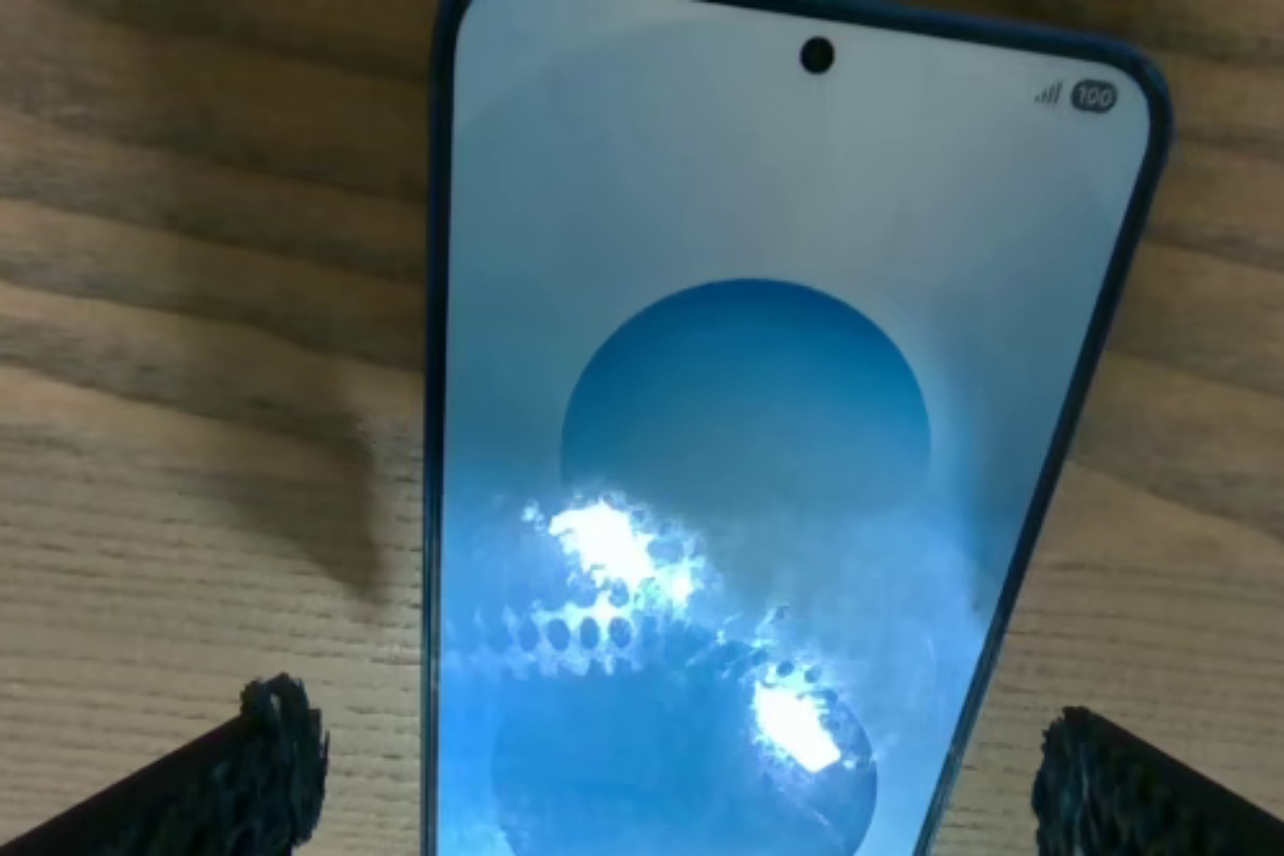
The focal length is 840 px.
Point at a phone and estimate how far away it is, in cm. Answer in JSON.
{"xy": [790, 204], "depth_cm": 9.1}
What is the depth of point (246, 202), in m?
0.096
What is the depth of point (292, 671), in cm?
12.1
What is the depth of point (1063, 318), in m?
0.098
